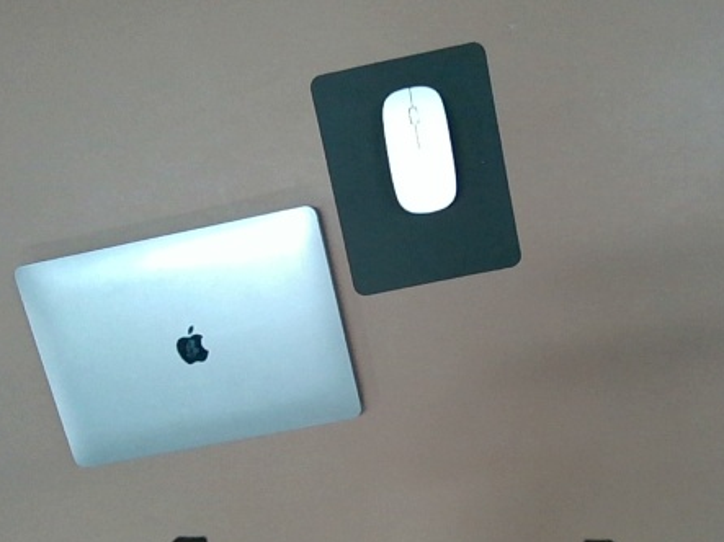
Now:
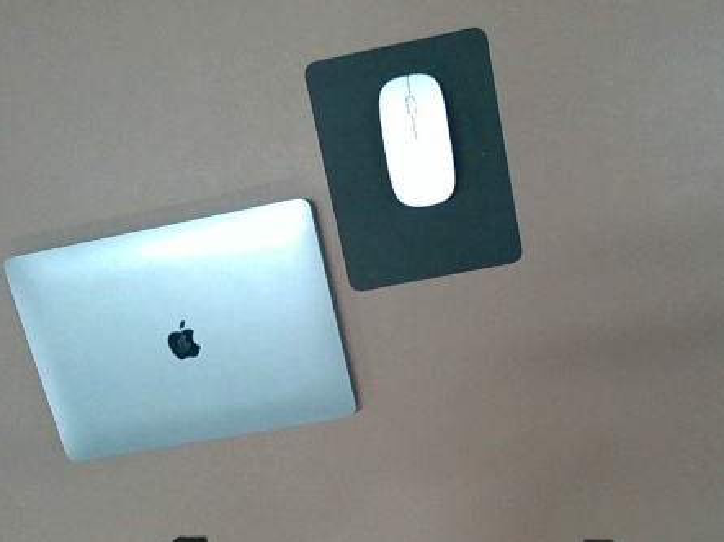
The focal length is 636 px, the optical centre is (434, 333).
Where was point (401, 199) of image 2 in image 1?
[404, 207]
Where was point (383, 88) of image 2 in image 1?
[386, 100]
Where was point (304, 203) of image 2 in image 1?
[310, 210]
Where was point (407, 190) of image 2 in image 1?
[410, 197]
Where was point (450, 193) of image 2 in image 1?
[451, 200]
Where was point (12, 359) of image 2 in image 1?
[21, 366]
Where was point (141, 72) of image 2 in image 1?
[152, 86]
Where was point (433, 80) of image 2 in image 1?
[435, 92]
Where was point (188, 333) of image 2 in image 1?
[197, 338]
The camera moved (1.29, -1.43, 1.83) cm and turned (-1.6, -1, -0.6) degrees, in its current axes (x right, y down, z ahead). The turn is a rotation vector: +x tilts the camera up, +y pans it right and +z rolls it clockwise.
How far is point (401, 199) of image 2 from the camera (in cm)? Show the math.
Match in image 1: (404, 207)
Lens distortion: small
With the camera's turn undone = (404, 207) rotated by (1.6, 1, 0.6) degrees = (416, 188)
Parallax in x = 416 - 401 = 15 px
Pixels from centre = 416 - 434 = -18 px
Depth = (focal length * move right - pixels from centre * move ahead) / parallax = (636 * 1.29 - (-18) * 1.83) / 15 = (820.44 - (-32.94)) / 15 = 853.38 / 15 = 56.9 cm
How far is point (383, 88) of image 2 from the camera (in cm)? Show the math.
Match in image 1: (386, 100)
Lens distortion: small
With the camera's turn undone = (386, 100) rotated by (1.6, 1, 0.6) degrees = (399, 79)
Parallax in x = 399 - 383 = 16 px
Pixels from centre = 399 - 434 = -35 px
Depth = (focal length * move right - pixels from centre * move ahead) / parallax = (636 * 1.29 - (-35) * 1.83) / 16 = (820.44 - (-64.05)) / 16 = 884.49 / 16 = 55.3 cm
